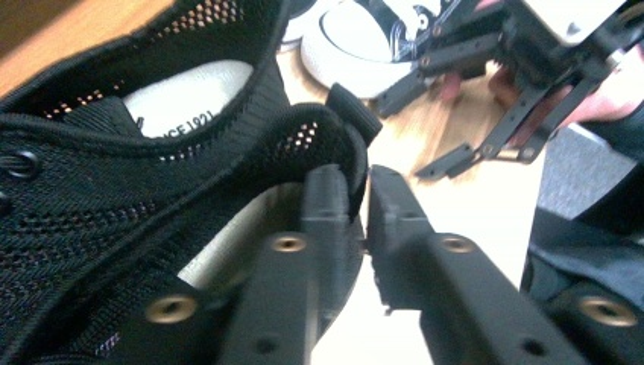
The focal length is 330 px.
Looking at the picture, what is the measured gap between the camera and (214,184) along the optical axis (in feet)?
0.429

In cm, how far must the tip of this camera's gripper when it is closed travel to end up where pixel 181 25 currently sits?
10.4

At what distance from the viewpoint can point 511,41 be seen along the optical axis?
201mm

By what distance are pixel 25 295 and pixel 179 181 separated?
55 millimetres

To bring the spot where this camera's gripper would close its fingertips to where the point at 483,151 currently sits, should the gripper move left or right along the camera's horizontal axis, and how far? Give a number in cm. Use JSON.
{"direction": "right", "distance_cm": 9.4}

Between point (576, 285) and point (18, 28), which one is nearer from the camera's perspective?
point (18, 28)

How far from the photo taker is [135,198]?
0.352 ft

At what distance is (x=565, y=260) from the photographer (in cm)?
30.7

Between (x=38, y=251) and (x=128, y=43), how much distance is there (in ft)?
0.276

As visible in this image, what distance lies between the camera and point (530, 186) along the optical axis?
0.838ft

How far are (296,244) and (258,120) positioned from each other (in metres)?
0.075

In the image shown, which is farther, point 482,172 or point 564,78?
point 482,172

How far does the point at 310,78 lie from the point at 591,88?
0.601 ft

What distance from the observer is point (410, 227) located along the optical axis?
0.271ft

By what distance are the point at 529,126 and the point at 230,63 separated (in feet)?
0.616

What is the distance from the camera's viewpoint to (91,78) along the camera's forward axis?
0.126m

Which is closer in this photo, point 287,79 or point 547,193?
point 287,79

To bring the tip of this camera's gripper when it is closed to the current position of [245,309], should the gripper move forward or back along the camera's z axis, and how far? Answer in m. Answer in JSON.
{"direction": "back", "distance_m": 0.055}

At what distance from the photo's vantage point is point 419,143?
257 millimetres

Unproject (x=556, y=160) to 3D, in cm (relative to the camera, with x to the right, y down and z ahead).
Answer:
(73.8, -7.1, 103.0)

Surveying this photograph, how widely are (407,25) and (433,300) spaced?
226 millimetres

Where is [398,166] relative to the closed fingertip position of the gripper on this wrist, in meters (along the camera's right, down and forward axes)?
(0.047, -0.020, 0.133)

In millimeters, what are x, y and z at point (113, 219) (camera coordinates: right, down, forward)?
(-68, 12, 106)

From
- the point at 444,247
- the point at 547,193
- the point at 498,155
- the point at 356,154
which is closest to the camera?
the point at 444,247

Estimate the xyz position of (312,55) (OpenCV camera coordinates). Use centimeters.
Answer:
(-0.7, -9.2, 23.9)

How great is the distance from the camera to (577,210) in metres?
0.967

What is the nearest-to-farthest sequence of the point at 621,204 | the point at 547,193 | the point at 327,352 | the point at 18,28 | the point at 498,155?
the point at 327,352 → the point at 498,155 → the point at 18,28 → the point at 621,204 → the point at 547,193
